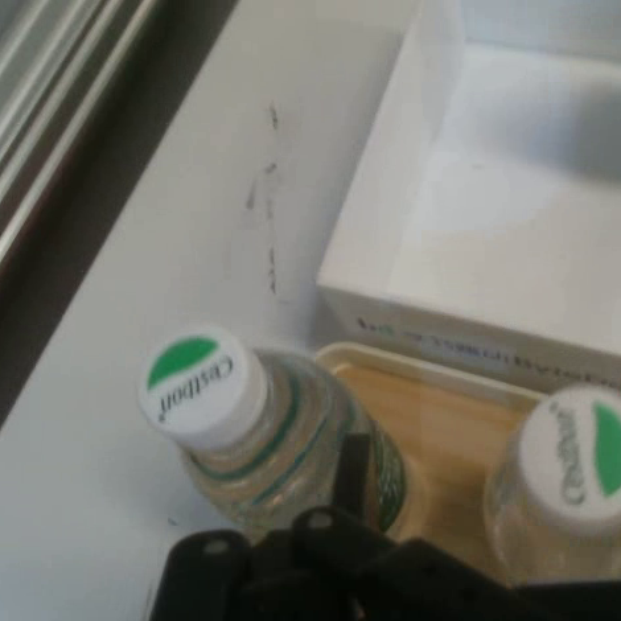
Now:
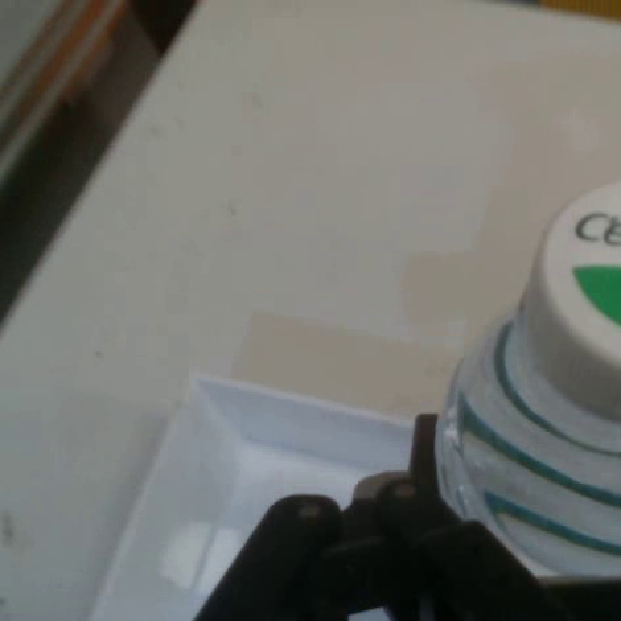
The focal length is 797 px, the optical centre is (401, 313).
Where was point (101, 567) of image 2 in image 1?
[354, 142]
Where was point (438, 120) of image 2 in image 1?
out of view
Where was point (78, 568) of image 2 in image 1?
[336, 143]
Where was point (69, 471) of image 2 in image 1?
[319, 78]
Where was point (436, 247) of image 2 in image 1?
out of view
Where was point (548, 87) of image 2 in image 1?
out of view
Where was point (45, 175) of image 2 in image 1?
out of view
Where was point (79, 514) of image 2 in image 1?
[332, 107]
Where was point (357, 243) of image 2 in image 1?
out of view
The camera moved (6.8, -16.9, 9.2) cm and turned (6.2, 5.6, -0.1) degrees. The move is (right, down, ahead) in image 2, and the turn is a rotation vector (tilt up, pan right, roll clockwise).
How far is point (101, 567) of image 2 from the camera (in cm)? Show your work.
In image 1: (354, 142)
Lens distortion: small
Corrected for the turn = (354, 142) rotated by (-6.2, -5.6, 0.1) degrees = (277, 229)
Disparity in y = 229 - 567 = -338 px
Pixels from centre = 229 - 313 = -84 px
Depth = (focal length · move down - pixels from centre · move ahead) / disparity = (797 · (-16.9) - (-84) · 9.2) / (-338) = (-13469.3 - (-772.8)) / (-338) = -12696.5 / (-338) = 37.6 cm
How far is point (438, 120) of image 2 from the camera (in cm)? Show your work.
In image 1: out of view, so can't triangulate
Depth by eye ≈ 48.6 cm
